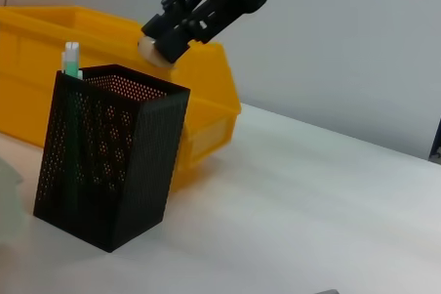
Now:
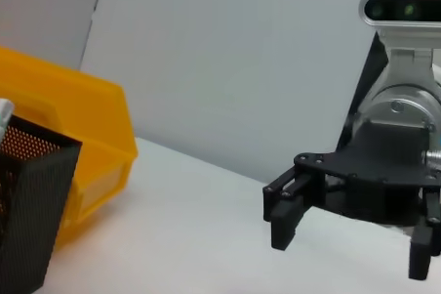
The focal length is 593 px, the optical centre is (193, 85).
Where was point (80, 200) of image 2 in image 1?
[190, 147]
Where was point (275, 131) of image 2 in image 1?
[379, 90]
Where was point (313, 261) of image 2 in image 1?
[423, 211]
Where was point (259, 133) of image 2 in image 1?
[362, 93]
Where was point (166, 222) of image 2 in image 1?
[272, 174]
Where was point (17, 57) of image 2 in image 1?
[126, 23]
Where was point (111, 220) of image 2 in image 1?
[220, 171]
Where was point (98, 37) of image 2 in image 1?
hidden
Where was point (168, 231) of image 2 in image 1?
[274, 181]
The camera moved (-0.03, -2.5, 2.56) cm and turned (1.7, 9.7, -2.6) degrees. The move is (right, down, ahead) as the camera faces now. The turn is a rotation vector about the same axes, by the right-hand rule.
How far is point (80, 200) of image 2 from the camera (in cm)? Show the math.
In image 1: (190, 147)
Lens distortion: small
Corrected for the turn = (190, 147) rotated by (-1.7, -9.7, 2.6) degrees = (85, 163)
Parallax in y = 163 - 200 = -37 px
Pixels from centre = 163 - 85 = 78 px
Depth = (focal length × move down - pixels from centre × move ahead) / parallax = (593 × (-2.5) - 78 × 2.56) / (-37) = (-1482.5 - 199.68) / (-37) = -1682.18 / (-37) = 45.5 cm
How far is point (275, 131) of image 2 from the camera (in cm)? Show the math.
In image 1: (379, 90)
Lens distortion: small
Corrected for the turn = (379, 90) rotated by (-1.7, -9.7, 2.6) degrees = (273, 113)
Parallax in y = 113 - 131 = -18 px
Pixels from centre = 113 - 85 = 28 px
Depth = (focal length × move down - pixels from centre × move ahead) / parallax = (593 × (-2.5) - 28 × 2.56) / (-18) = (-1482.5 - 71.68) / (-18) = -1554.18 / (-18) = 86.3 cm
